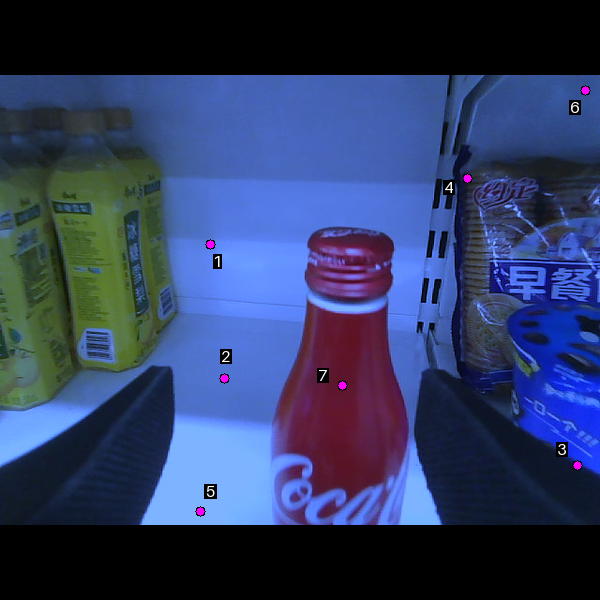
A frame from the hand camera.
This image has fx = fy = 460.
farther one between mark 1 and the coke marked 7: mark 1
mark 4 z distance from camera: 366 mm
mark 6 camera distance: 367 mm
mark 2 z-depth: 398 mm
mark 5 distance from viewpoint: 271 mm
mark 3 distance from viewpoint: 77 mm
